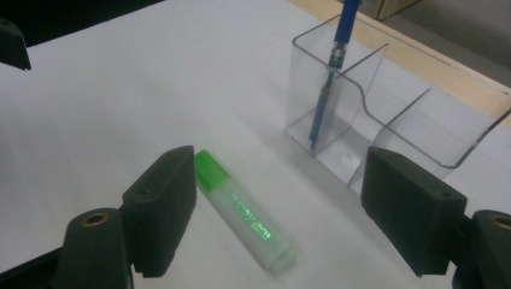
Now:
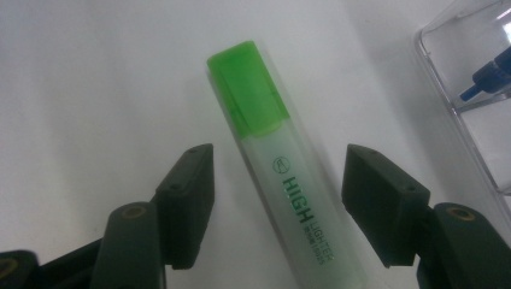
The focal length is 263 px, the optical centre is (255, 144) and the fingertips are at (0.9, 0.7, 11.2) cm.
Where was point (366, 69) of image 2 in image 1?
[265, 149]
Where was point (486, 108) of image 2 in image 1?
[326, 151]
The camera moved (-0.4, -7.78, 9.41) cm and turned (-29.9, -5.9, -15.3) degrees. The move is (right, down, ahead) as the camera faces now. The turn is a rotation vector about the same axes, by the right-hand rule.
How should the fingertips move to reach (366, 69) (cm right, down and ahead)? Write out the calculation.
Same point in image 1: (265, 149)
Lens distortion: small
Corrected for the turn = (265, 149) rotated by (29.9, 5.9, 15.3) degrees = (314, 8)
Shift in y = 8 − 69 = -61 px
Pixels from centre = 8 − 144 = -136 px
Depth = (focal length × move down − pixels from centre × move ahead) ÷ shift = (263 × (-7.78) − (-136) × 9.41) ÷ (-61) = (-2046.14 − (-1279.76)) ÷ (-61) = -766.38 ÷ (-61) = 12.6 cm
Right of the camera = (x − centre x) × depth ÷ focal length = (366 − 255) × 12.6 ÷ 263 = 5.3 cm
Down from the camera = (y − centre y) × depth ÷ focal length = (69 − 144) × 12.6 ÷ 263 = -3.6 cm
Offset = (right, down, depth) − fingertips = (5.3, -3.6, 12.6) − (0.9, 0.7, 11.2) = (4.4, -4.3, 1.4) cm
Would the fingertips close on that exact spot? no
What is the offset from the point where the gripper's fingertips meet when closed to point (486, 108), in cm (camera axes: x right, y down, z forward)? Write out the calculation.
Same point in image 1: (326, 151)
Lens distortion: small
Corrected for the turn = (326, 151) rotated by (29.9, 5.9, 15.3) degrees = (382, 29)
Shift in x = 382 − 486 = -104 px
Pixels from centre = 382 − 255 = 127 px
Depth = (focal length × move right − pixels from centre × move ahead) ÷ shift = (263 × (-0.4) − 127 × 9.41) ÷ (-104) = (-105.2 − 1195.07) ÷ (-104) = -1300.27 ÷ (-104) = 12.5 cm
Right of the camera = (x − centre x) × depth ÷ focal length = (486 − 255) × 12.5 ÷ 263 = 11.0 cm
Down from the camera = (y − centre y) × depth ÷ focal length = (108 − 144) × 12.5 ÷ 263 = -1.7 cm
Offset = (right, down, depth) − fingertips = (11.0, -1.7, 12.5) − (0.9, 0.7, 11.2) = (10.1, -2.4, 1.3) cm
Would the fingertips close on that exact spot? no
